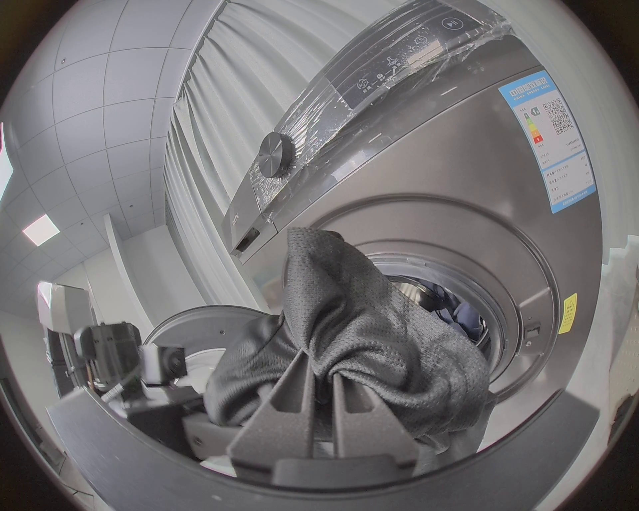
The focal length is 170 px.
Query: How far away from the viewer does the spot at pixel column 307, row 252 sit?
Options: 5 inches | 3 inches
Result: 3 inches
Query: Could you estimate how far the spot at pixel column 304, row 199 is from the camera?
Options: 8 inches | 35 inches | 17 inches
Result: 8 inches
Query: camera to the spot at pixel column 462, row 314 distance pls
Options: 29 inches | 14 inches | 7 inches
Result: 14 inches
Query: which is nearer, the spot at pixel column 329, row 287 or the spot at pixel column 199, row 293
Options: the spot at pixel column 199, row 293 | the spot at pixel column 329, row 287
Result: the spot at pixel column 329, row 287
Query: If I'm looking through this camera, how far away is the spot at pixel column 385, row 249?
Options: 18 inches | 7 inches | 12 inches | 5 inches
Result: 7 inches
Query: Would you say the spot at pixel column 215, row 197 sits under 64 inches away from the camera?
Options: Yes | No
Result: Yes
